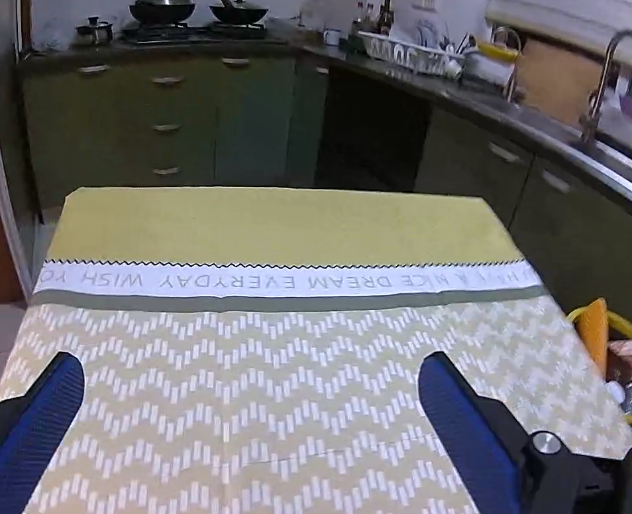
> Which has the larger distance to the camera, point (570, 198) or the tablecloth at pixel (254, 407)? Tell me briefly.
Point (570, 198).
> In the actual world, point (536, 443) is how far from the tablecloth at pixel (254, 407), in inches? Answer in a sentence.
That's roughly 10.3 inches.
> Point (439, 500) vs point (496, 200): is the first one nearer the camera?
Yes.
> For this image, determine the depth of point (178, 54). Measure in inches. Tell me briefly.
59.5 inches from the camera.
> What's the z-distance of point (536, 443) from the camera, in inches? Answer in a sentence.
The depth is 2.8 inches.
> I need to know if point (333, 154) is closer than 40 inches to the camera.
No.
